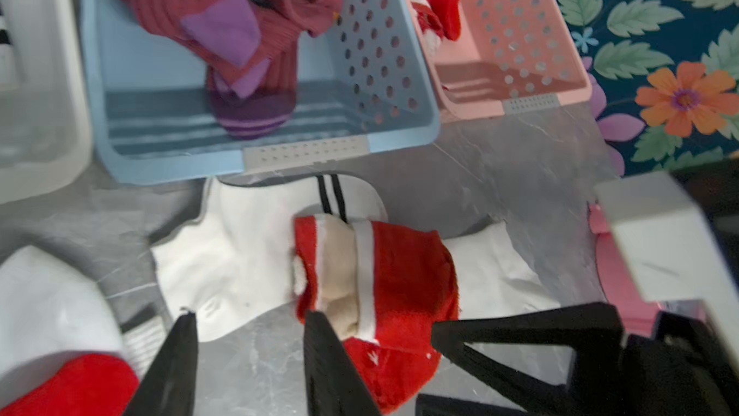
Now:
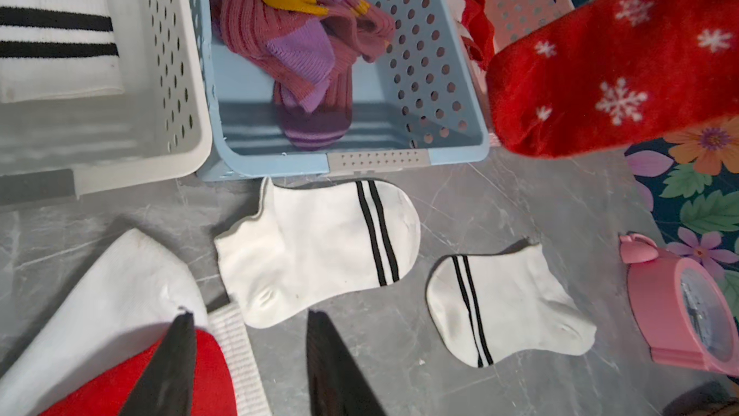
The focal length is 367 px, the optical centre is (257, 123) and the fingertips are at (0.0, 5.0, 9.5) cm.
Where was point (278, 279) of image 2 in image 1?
[225, 287]
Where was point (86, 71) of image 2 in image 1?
out of view
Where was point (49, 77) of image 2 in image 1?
out of view
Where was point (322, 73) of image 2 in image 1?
[245, 53]
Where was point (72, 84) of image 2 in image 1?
out of view
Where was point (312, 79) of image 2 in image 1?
[234, 60]
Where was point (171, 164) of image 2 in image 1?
[42, 175]
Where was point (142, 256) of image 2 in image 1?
[37, 277]
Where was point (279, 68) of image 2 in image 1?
[208, 49]
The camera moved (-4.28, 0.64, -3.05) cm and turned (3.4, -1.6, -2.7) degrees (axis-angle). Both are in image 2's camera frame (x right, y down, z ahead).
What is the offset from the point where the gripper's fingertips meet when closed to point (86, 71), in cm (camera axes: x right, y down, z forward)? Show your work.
Match in image 1: out of view, so can't triangulate
Depth by eye ≈ 24.1 cm
Right of the camera ≈ -11.2 cm
Down from the camera ≈ -3.2 cm
Offset = (right, down, depth) - fingertips = (-11.2, -3.2, 24.1) - (0.0, 5.0, 9.5) = (-11.2, -8.2, 14.6) cm
Would closing now pinch that exact spot? no
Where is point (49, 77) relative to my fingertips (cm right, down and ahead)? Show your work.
Match in image 1: out of view, so can't triangulate
Depth by eye ≈ 22.9 cm
Right of the camera ≈ -13.0 cm
Down from the camera ≈ -2.7 cm
Offset = (right, down, depth) - fingertips = (-13.0, -2.7, 22.9) - (0.0, 5.0, 9.5) = (-13.0, -7.7, 13.4) cm
Would closing now pinch that exact spot? no
